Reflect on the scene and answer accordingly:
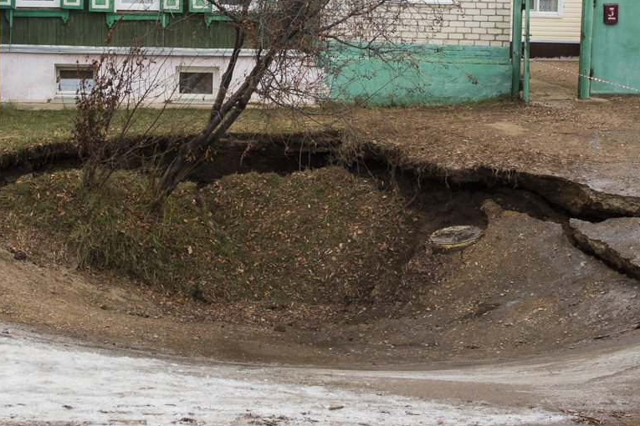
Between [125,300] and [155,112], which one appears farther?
[155,112]

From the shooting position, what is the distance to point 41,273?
8.72 m

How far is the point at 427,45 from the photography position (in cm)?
1526

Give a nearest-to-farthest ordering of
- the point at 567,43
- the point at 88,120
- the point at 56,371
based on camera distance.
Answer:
1. the point at 56,371
2. the point at 88,120
3. the point at 567,43

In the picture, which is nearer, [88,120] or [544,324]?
[544,324]

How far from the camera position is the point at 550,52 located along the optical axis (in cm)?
2391

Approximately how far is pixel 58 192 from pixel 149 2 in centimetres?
518

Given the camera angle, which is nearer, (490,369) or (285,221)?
(490,369)

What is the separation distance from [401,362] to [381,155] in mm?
4882

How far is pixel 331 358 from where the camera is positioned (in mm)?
7513

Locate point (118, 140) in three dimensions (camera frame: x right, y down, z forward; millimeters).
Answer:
(-2249, -803, 10247)

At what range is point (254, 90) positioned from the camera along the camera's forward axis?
9.75 metres

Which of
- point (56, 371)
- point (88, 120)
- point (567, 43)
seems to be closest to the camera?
point (56, 371)

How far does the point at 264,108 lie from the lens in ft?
33.5

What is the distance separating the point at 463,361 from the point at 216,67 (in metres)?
8.80

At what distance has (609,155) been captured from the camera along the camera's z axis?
35.7ft

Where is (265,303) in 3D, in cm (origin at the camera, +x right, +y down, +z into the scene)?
(-59, 97, 1013)

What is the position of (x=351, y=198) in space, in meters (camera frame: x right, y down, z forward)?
(0.39, -0.19, 11.80)

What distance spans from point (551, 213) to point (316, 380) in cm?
488

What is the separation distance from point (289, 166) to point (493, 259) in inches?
143

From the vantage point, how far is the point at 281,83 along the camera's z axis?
9.87 meters

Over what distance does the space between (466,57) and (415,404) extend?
10906 mm

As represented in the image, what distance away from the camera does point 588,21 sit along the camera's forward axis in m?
14.8
